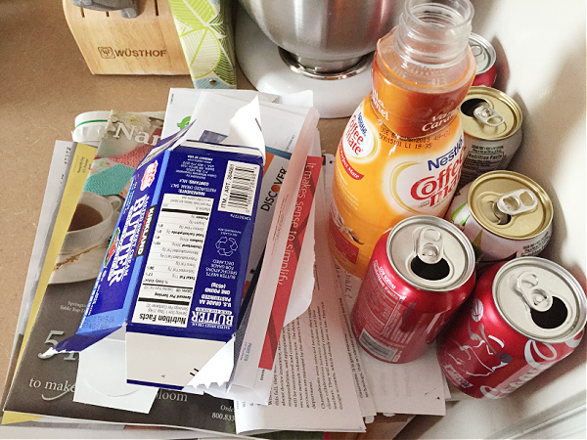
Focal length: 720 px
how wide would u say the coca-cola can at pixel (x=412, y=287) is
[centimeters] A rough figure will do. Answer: 7
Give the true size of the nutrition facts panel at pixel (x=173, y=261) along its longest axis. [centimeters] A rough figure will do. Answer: 9
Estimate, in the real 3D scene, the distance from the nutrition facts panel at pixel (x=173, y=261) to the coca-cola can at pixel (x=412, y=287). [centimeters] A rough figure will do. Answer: 16
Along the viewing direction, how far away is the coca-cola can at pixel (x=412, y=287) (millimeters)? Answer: 486
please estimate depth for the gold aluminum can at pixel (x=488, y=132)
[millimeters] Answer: 556
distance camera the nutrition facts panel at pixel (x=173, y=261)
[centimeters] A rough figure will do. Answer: 50
